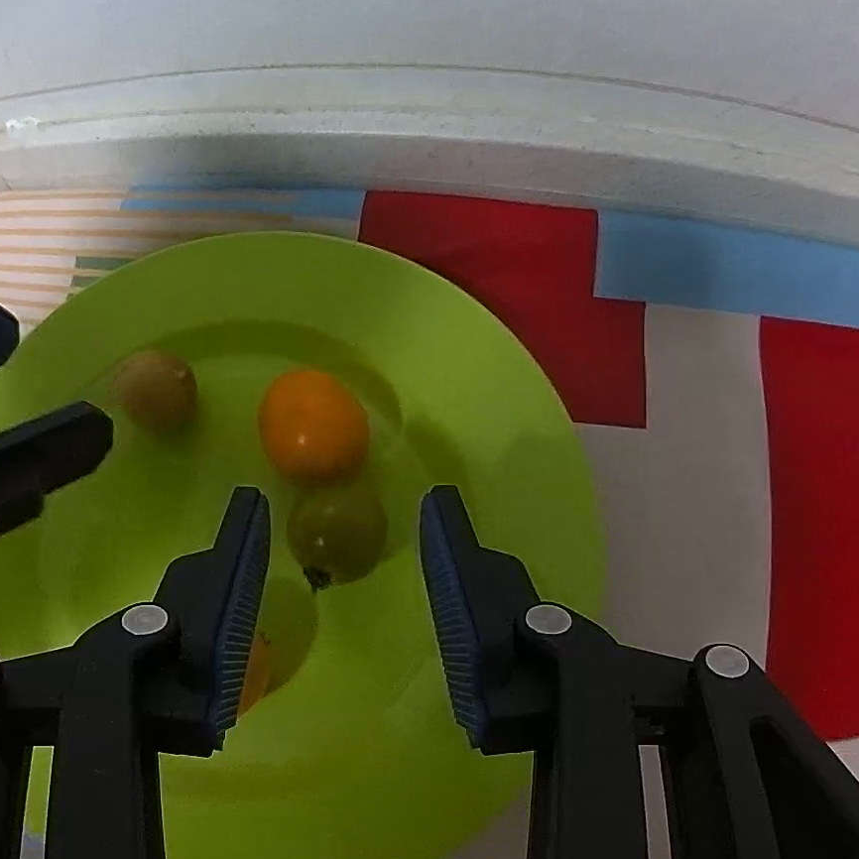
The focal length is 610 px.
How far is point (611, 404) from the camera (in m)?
0.184
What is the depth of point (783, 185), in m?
0.170
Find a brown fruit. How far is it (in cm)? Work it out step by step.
Pixel: (156, 385)
Edge pixels: (154, 350), (154, 432)
Size in pixels = 432 − 350 = 82 px
Physical size ≈ 2.6 cm
Depth = focal length × physical size / size in pixels = 610 × 2.6 / 82 = 19.3 cm
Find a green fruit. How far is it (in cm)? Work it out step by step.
Pixel: (337, 528)
Edge pixels: (290, 547), (386, 522)
Size in pixels = √((386 − 290)² + (547 − 522)²) = 99 px
Physical size ≈ 2.6 cm
Depth = focal length × physical size / size in pixels = 610 × 2.6 / 99 = 16.0 cm
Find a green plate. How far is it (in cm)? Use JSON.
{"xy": [348, 779], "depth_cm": 13.1}
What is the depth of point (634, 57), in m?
0.165
